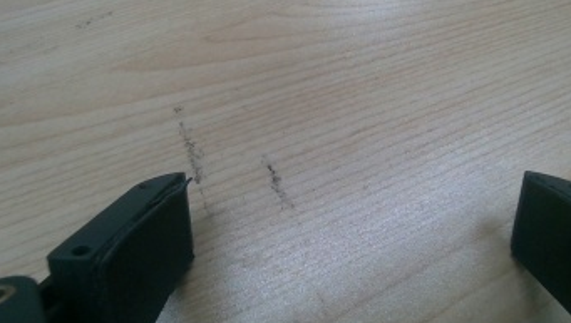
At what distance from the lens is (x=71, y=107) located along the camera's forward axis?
0.127 metres

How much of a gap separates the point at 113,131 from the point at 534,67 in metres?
0.144

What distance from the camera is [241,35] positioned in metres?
0.136

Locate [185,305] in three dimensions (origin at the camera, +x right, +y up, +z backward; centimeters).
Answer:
(-2.6, -3.7, -9.5)

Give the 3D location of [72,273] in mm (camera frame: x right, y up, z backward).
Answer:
(-32, -17, -57)

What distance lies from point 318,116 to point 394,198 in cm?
3.6

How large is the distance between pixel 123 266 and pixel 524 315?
0.093 metres

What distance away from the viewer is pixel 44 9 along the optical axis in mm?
150

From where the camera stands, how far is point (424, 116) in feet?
0.377

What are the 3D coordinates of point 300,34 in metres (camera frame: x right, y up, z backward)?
(0.006, 0.047, -0.135)

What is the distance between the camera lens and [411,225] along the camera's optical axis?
0.099m

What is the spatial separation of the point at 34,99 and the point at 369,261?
12.3cm

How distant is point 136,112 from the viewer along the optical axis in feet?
0.408

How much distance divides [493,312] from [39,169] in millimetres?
137

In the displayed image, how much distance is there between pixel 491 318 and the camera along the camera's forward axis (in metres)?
0.087

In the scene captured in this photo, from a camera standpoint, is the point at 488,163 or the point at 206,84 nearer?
the point at 488,163

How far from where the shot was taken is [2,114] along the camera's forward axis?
0.420 ft

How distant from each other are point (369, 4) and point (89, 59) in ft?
0.347

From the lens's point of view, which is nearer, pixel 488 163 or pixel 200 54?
pixel 488 163

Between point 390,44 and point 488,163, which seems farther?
point 390,44

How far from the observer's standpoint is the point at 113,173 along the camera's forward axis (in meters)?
0.115
